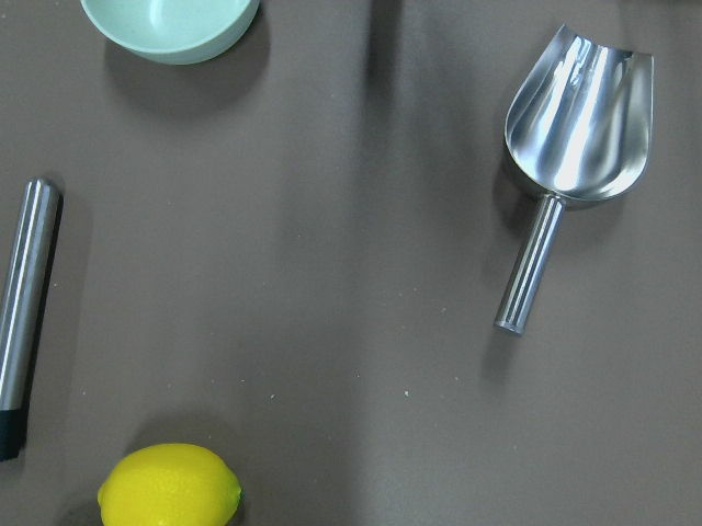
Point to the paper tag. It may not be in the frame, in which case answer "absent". absent
